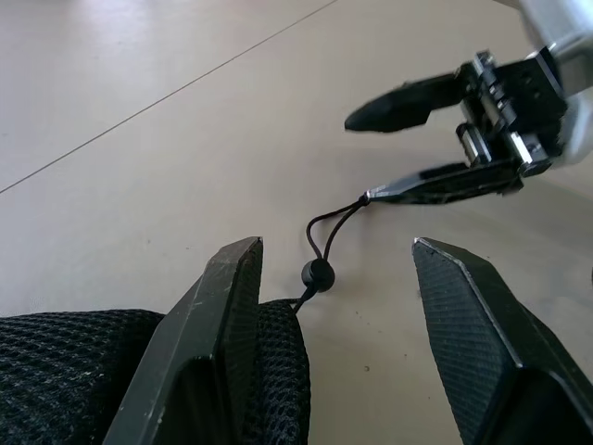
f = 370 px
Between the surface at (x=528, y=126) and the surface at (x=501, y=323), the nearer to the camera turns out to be the surface at (x=501, y=323).
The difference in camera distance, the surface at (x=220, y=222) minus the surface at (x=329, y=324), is 25 mm.
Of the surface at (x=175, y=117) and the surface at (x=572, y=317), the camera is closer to the surface at (x=572, y=317).
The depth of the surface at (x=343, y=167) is 230 mm.
